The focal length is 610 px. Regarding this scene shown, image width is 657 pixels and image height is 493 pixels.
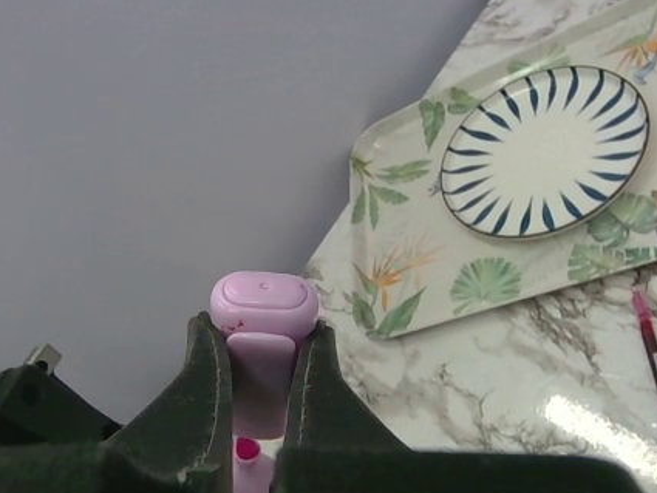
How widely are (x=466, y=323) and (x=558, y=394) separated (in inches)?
4.42

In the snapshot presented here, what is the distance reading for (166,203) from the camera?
2.160 feet

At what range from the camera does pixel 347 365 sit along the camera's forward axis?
0.647 m

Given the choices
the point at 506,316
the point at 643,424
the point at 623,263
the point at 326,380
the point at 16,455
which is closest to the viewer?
the point at 16,455

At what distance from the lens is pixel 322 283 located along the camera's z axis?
72.9 cm

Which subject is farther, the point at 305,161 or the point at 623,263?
the point at 305,161

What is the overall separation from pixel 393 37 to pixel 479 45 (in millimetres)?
109

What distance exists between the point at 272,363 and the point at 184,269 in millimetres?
607

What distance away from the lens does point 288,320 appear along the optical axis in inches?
5.00

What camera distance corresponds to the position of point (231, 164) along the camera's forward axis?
0.691 meters

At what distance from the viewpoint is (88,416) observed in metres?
0.216

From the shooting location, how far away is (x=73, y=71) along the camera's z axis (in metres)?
0.557

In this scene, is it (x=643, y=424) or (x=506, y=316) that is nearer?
(x=643, y=424)

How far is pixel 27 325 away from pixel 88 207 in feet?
0.454

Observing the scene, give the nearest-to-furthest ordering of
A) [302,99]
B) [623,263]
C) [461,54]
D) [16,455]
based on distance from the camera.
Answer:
[16,455], [623,263], [302,99], [461,54]

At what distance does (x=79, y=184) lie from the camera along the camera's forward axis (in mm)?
595

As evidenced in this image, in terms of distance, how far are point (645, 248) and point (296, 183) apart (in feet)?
1.294

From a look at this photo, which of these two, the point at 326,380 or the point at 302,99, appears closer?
the point at 326,380

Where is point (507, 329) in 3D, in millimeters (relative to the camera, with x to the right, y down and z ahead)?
(163, 76, 561)

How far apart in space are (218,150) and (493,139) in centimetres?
29.9

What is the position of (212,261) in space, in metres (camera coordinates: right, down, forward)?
(-0.139, 0.018, 0.718)

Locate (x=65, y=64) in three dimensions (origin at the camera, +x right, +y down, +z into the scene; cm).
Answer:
(-24.3, -16.9, 55.1)

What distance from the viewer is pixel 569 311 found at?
535 mm
